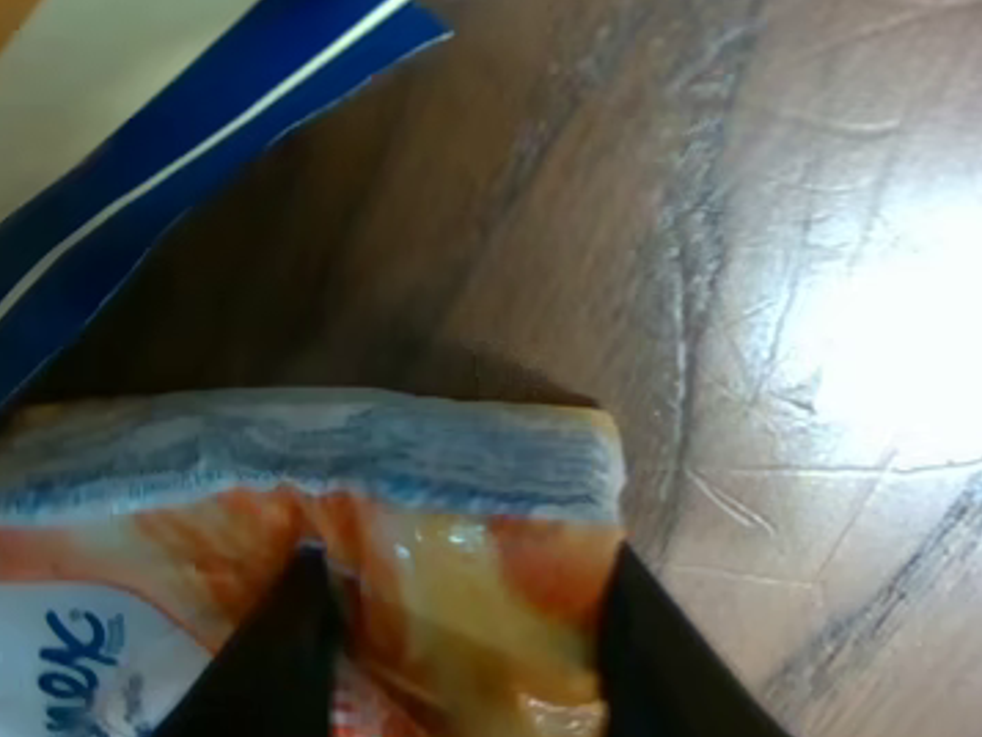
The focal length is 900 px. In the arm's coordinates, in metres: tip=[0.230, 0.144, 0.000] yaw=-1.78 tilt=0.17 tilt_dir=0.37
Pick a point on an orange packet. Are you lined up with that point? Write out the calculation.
Orange packet: at (460, 496)
Going straight down, the gripper lands at: (449, 628)
Offset right in the picture: about 0.002 m
Offset up in the picture: about 0.021 m
Picture right, in the arm's axes = (cos(yaw), sin(yaw)) = (cos(-1.78), sin(-1.78)) = (-0.208, -0.978)
Picture up, in the arm's axes = (-sin(yaw), cos(yaw)) = (0.978, -0.208)
Move = offset right * picture right + offset up * picture up = 0.002 * (-0.208, -0.978) + 0.021 * (0.978, -0.208) = (0.020, -0.006) m
Target = tip + move = (0.230, 0.144) + (0.020, -0.006) = (0.250, 0.138) m
Length of the move = sqrt(0.020^2 + (-0.006)^2) = 0.021 m
Lined up (within 0.02 m)? 0.021 >= 0.02, so no
